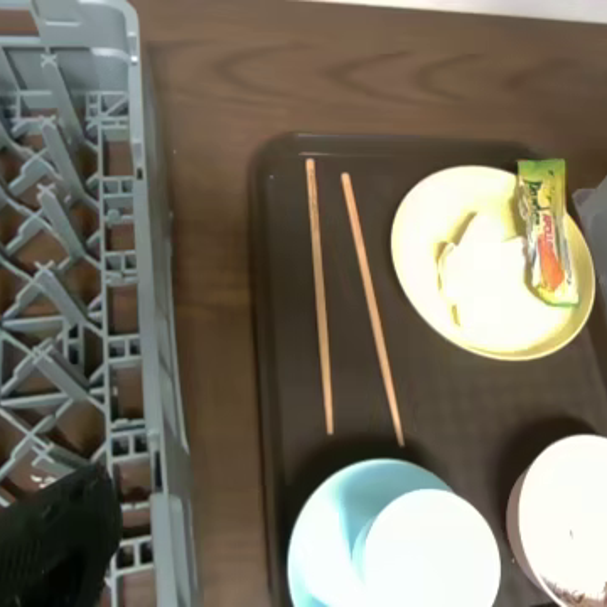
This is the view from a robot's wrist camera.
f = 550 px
If the yellow plate @ (461,193) were shoved to the right across the picture, would it head toward the edge or the middle? -> the edge
Which side of centre, right or left, is the only one the part of the yellow plate @ (461,193) is present in? -> right
